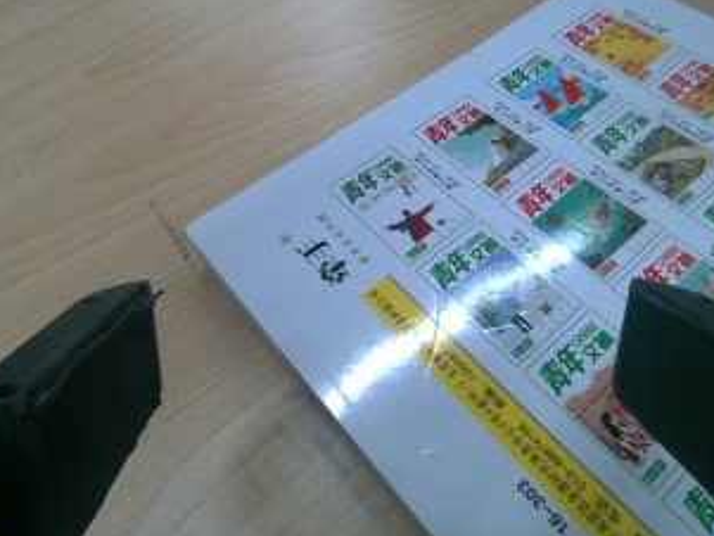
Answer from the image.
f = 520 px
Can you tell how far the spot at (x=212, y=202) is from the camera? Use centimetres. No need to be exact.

~17 centimetres.

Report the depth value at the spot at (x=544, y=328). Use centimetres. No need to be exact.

~13 centimetres.

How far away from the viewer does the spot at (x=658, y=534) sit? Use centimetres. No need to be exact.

~11 centimetres.

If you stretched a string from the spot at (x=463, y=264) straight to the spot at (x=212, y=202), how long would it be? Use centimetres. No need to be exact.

~9 centimetres.

